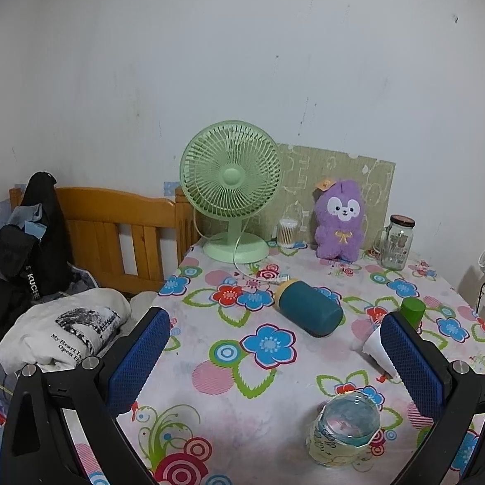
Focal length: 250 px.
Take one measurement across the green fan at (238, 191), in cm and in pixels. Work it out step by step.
True size ≈ 19.9 cm
Edge pixels: (184, 191), (275, 191)
Size in the image = 275 - 184 = 91 px
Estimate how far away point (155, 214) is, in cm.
70.2
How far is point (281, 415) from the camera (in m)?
0.247
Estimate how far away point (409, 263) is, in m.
0.690
